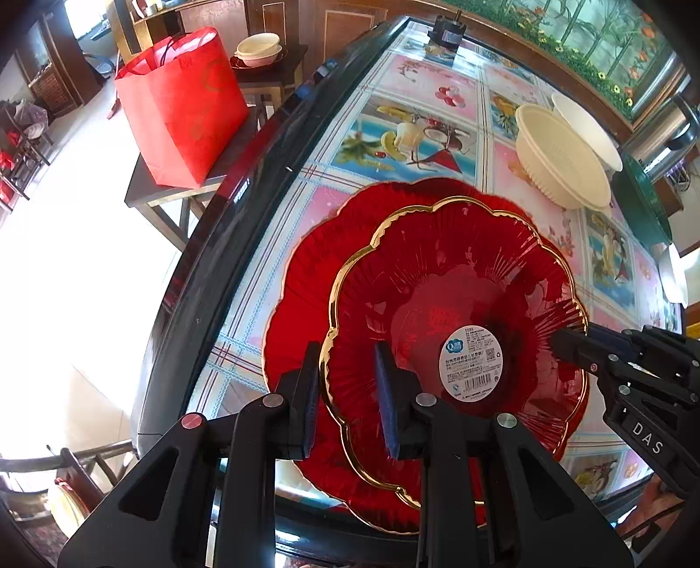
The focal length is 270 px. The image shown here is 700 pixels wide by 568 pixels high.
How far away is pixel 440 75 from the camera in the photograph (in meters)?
0.27

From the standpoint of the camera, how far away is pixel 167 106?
28.8cm

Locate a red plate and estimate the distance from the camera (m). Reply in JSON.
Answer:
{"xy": [306, 280], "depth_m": 0.124}

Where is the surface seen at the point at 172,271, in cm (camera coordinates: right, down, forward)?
(-68.1, -5.8, 89.3)

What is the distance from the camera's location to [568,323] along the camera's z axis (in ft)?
0.41

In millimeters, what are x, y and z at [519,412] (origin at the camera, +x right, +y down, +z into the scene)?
(102, 75, 123)

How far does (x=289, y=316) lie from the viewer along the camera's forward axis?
0.12 metres

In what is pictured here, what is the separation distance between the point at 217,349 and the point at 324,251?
0.09 meters

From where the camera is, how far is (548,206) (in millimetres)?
216

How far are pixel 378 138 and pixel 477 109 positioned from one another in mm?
164

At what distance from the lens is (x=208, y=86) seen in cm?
32.3

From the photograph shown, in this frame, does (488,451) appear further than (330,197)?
No

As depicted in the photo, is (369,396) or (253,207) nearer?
(369,396)

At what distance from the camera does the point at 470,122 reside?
0.24 m

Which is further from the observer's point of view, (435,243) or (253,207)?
(253,207)

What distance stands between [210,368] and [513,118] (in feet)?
1.41

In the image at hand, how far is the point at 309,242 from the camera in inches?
5.02

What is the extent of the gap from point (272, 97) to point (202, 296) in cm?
83.5
